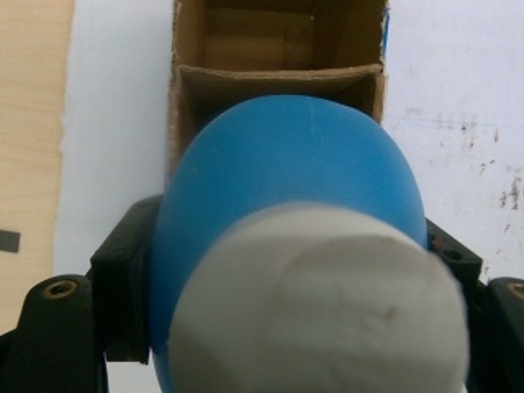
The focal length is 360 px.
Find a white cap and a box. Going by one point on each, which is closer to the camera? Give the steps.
White cap: pixel (320, 310), depth ≈ 5.7 cm
Box: pixel (257, 48), depth ≈ 31.6 cm
Depths: 5.7 < 31.6
Closer: white cap
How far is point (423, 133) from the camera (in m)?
0.329
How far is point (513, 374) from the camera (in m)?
0.062
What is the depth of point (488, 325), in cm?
7.5
